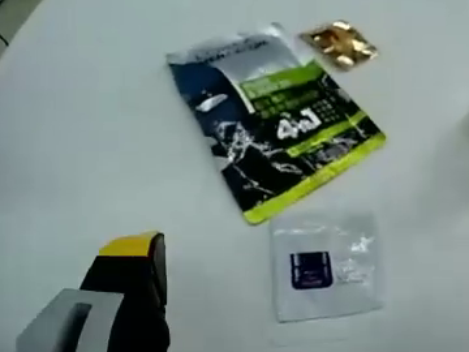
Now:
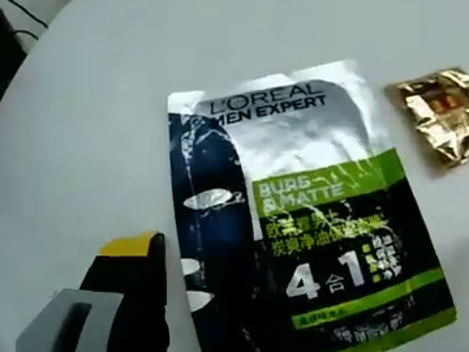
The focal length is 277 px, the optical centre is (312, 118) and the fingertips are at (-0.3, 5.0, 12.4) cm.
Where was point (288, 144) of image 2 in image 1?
[252, 65]
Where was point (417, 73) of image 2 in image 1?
[315, 26]
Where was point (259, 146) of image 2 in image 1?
[235, 69]
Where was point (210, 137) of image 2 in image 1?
[203, 70]
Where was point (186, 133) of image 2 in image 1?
[186, 72]
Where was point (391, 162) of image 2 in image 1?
[314, 67]
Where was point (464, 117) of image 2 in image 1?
[350, 44]
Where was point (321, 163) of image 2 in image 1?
[274, 71]
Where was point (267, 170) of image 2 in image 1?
[245, 78]
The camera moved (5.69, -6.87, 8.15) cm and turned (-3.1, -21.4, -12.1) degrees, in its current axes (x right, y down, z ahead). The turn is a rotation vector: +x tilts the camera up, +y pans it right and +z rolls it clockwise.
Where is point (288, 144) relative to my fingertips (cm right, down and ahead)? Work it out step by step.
In image 1: (252, 65)
Lens distortion: small
Without the rotation = (252, 65) rotated by (3.1, 21.4, 12.1) degrees = (370, 49)
Disparity in y = 49 − 144 = -95 px
Pixels from centre = 49 − 118 = -69 px
Depth = (focal length × move down − pixels from centre × move ahead) ÷ disparity = (277 × (-6.87) − (-69) × 8.15) ÷ (-95) = (-1902.99 − (-562.35)) ÷ (-95) = -1340.64 ÷ (-95) = 14.1 cm
Right of the camera = (x − centre x) × depth ÷ focal length = (288 − 312) × 14.1 ÷ 277 = -1.2 cm
Down from the camera = (y − centre y) × depth ÷ focal length = (144 − 118) × 14.1 ÷ 277 = 1.3 cm
Offset = (right, down, depth) − fingertips = (-1.2, 1.3, 14.1) − (-0.3, 5.0, 12.4) = (-0.9, -3.7, 1.7) cm
If I closed now, would that point be between the fingertips? no
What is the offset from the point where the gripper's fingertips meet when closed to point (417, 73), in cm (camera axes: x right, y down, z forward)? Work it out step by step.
In image 1: (315, 26)
Lens distortion: small
Without the rotation = (315, 26) rotated by (3.1, 21.4, 12.1) degrees = (449, 14)
Disparity in y = 14 − 73 = -59 px
Pixels from centre = 14 − 118 = -104 px
Depth = (focal length × move down − pixels from centre × move ahead) ÷ disparity = (277 × (-6.87) − (-104) × 8.15) ÷ (-59) = (-1902.99 − (-847.6)) ÷ (-59) = -1055.39 ÷ (-59) = 17.9 cm
Right of the camera ≈ 7.2 cm
Down from the camera ≈ -3.0 cm
Offset = (right, down, depth) − fingertips = (7.2, -3.0, 17.9) − (-0.3, 5.0, 12.4) = (7.5, -8.0, 5.5) cm
If I closed now, would that point be between the fingertips? no
